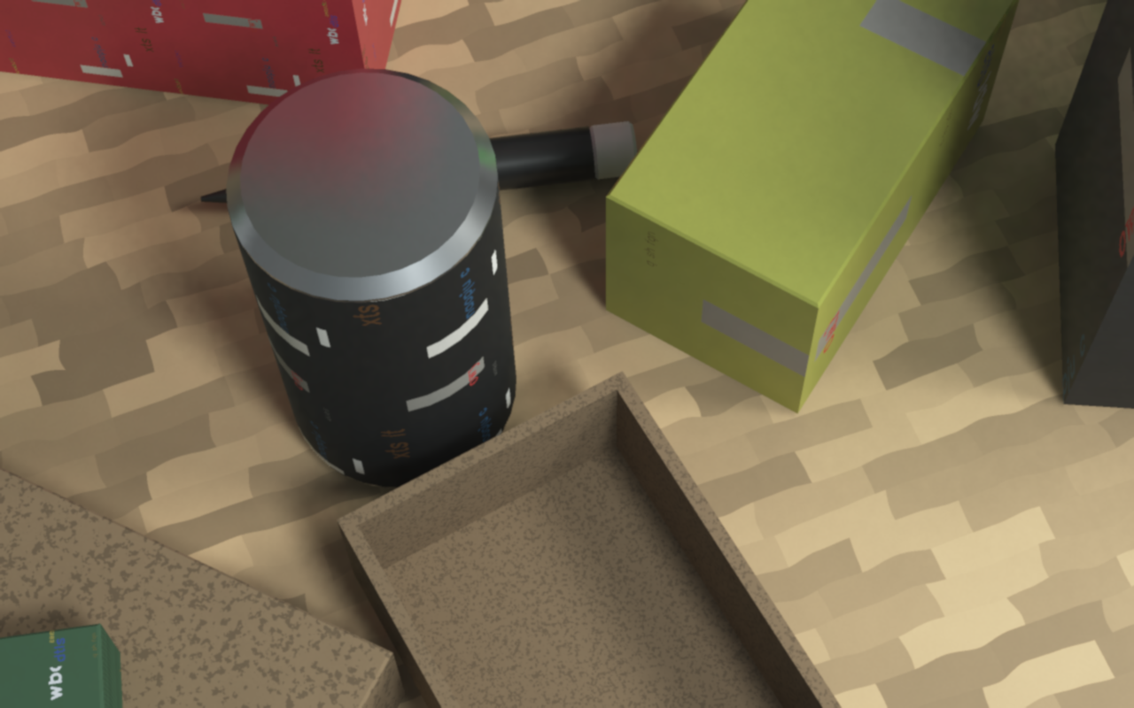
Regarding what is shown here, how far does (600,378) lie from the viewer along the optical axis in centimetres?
60.1

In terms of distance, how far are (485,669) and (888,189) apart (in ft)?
0.56

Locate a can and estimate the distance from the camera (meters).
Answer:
(378, 269), 0.479 meters

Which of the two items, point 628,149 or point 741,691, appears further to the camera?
point 628,149

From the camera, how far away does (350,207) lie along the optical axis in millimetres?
487

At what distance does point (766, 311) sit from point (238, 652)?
6.58 inches

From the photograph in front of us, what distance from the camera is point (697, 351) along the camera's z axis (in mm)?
598

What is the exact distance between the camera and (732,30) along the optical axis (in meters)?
0.57

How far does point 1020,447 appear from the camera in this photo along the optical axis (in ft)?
1.93

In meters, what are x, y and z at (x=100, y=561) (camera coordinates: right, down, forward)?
(-0.123, 0.055, 0.538)

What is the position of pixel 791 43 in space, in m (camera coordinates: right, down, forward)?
(0.063, -0.087, 0.572)

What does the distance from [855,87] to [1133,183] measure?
0.278ft

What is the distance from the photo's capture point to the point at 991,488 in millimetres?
583

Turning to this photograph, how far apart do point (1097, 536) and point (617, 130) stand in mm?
186

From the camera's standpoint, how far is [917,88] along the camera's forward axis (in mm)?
565

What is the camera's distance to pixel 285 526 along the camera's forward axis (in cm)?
58.2

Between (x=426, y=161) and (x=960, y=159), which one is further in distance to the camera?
(x=960, y=159)

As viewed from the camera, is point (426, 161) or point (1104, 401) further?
point (1104, 401)
